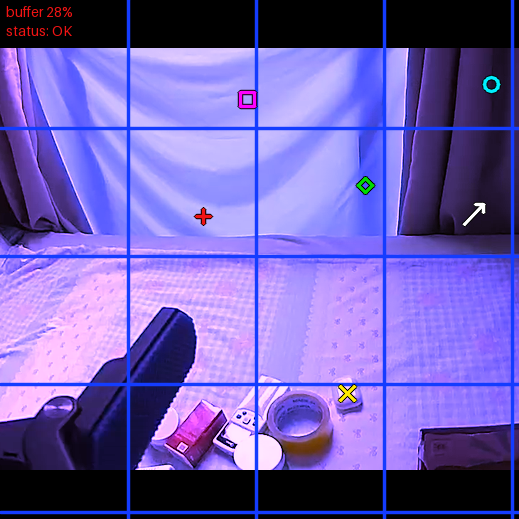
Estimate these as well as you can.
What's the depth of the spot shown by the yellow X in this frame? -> about 26.3 inches
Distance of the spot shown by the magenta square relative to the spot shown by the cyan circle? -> about 25.1 inches
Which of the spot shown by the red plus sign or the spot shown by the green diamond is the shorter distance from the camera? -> the spot shown by the green diamond
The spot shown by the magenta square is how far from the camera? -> about 44.5 inches
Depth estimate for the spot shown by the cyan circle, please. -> about 30.3 inches
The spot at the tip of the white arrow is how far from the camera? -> about 37.3 inches
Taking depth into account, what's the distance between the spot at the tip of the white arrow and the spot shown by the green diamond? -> about 13.8 inches
